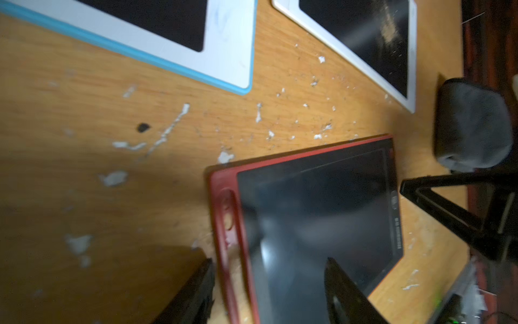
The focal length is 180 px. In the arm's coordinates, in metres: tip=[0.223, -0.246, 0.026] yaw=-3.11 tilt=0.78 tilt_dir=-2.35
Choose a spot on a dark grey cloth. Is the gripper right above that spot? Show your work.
Dark grey cloth: pixel (470, 126)
Going straight down, the gripper lands at: (249, 255)
Error right in the image ≈ 0.399 m
Error up in the image ≈ 0.115 m
Image right, in the arm's axes = (cos(yaw), sin(yaw)) = (cos(-3.11), sin(-3.11)) = (-1.000, -0.032)
Image up, in the arm's axes = (-sin(yaw), cos(yaw)) = (0.032, -1.000)
Move = error right × image right + error up × image up = 0.399 × (-1.000, -0.032) + 0.115 × (0.032, -1.000) = (-0.395, -0.128) m
Goal = tip + move = (0.223, -0.246) + (-0.395, -0.128) = (-0.172, -0.374) m
Length of the move = √((-0.395)² + (-0.128)²) = 0.415 m
Lined up (within 0.02 m)? 0.415 ≥ 0.02, so no
